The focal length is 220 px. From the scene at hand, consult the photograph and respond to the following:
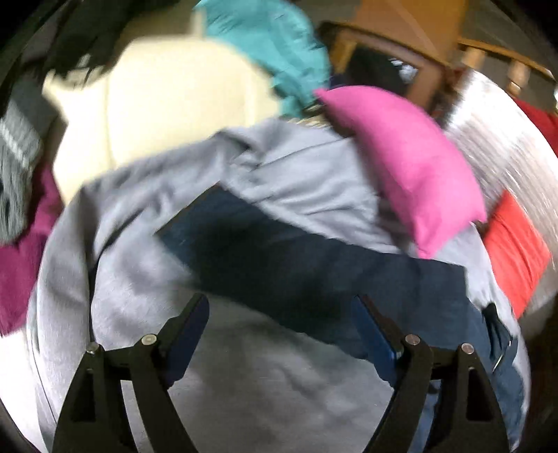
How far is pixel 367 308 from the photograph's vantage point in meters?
0.094

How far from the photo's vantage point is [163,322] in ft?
0.552

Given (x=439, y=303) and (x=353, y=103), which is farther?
(x=353, y=103)

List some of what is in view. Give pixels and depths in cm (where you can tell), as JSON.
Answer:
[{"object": "navy sleeve", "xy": [314, 265], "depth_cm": 21.4}, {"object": "teal garment", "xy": [275, 45]}, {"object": "pink pillow", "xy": [401, 160], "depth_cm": 29.0}]

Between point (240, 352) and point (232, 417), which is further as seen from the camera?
point (240, 352)

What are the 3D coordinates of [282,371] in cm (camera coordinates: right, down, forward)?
(0.4, 12.1, 17.0)

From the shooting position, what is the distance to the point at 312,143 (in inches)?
14.48

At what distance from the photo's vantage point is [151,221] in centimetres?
22.6

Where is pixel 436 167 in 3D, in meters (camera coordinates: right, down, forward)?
(0.266, -0.122, 0.275)

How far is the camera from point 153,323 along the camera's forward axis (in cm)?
16.3

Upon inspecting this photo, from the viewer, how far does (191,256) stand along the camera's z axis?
212 mm

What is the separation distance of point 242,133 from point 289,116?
0.532ft

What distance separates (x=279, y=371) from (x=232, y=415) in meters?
0.061

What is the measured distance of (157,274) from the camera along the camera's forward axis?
0.190m

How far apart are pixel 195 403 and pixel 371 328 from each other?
157 millimetres

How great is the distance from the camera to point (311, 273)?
0.207 meters

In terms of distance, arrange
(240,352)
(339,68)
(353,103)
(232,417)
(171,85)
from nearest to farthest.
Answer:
(232,417) → (240,352) → (171,85) → (353,103) → (339,68)

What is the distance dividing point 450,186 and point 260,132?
33.7cm
